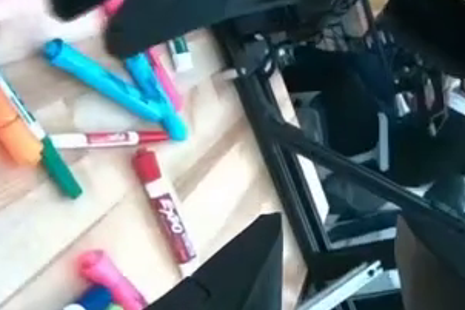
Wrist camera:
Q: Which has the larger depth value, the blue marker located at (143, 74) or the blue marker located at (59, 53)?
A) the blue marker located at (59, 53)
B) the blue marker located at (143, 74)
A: B) the blue marker located at (143, 74)
